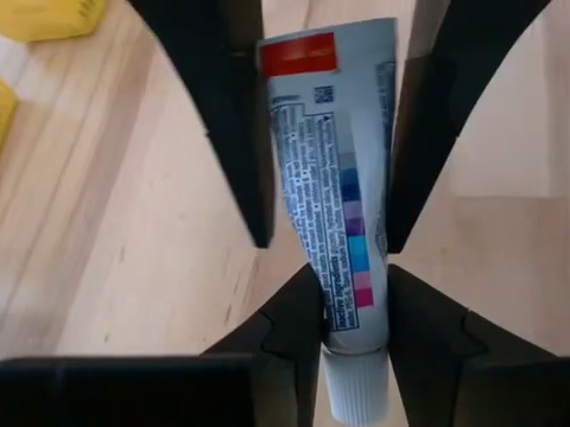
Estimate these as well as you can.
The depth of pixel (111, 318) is 21.6 centimetres.
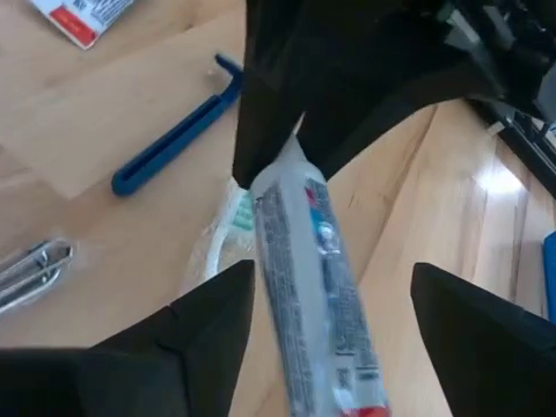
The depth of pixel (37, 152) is 16.6 centimetres.
